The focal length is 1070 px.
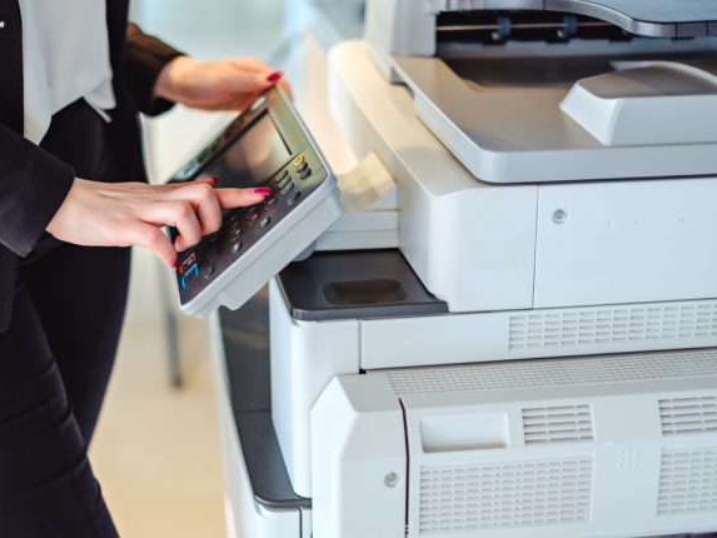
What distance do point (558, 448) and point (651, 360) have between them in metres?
0.13

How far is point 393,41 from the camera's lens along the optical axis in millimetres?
1141

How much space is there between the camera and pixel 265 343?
1224mm

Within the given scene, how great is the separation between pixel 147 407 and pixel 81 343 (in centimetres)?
110

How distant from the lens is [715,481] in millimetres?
864

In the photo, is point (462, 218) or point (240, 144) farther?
point (240, 144)

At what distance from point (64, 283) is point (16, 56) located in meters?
0.28

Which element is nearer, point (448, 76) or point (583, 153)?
point (583, 153)

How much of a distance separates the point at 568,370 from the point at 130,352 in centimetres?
171

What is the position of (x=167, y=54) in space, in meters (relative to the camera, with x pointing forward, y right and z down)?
(1.28, -0.23, -0.26)

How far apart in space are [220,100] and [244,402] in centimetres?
38

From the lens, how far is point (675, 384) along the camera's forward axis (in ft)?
2.82

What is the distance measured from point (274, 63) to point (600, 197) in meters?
2.61

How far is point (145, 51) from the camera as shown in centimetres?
129

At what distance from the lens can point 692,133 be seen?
2.79ft

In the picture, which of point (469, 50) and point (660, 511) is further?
point (469, 50)

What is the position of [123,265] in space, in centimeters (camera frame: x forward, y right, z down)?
(116, -26, 0)

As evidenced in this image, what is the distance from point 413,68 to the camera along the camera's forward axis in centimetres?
109

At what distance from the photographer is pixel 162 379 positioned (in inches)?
90.5

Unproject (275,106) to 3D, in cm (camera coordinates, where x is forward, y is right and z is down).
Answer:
(106, -8, -16)

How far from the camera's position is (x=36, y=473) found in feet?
3.00
